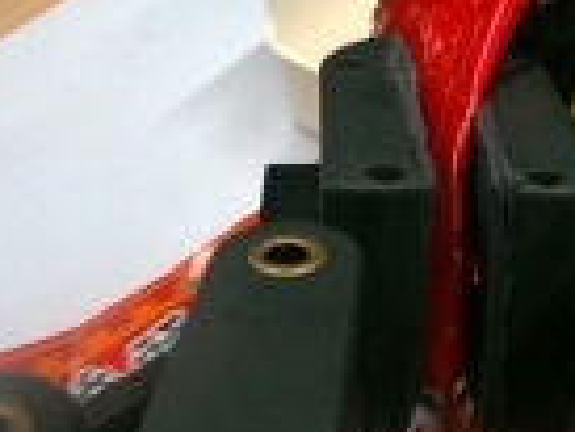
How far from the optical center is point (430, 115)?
9.9cm

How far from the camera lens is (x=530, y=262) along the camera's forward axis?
8.0 centimetres

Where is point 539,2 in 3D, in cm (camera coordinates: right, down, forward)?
(3.1, -2.7, 11.0)

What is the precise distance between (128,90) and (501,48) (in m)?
0.39

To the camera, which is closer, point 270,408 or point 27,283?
point 270,408

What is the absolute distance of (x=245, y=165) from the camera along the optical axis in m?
0.42

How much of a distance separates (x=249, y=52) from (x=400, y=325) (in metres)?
0.41

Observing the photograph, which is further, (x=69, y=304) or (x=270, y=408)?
(x=69, y=304)

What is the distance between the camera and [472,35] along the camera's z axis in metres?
0.10

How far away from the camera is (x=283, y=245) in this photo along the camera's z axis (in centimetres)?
7.8

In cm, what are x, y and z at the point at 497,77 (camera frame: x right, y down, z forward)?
(2.4, -1.6, 10.2)

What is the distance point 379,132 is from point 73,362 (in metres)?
0.27

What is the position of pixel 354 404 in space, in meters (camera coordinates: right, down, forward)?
(0.005, 0.013, 0.066)

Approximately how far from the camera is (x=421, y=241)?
8.4 cm

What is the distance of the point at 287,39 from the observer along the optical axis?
0.41 m

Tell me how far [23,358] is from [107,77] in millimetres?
189

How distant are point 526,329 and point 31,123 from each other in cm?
40.6

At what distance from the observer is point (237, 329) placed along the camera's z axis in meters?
0.07

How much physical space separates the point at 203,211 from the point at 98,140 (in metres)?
0.08

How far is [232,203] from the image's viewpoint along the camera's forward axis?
0.40m
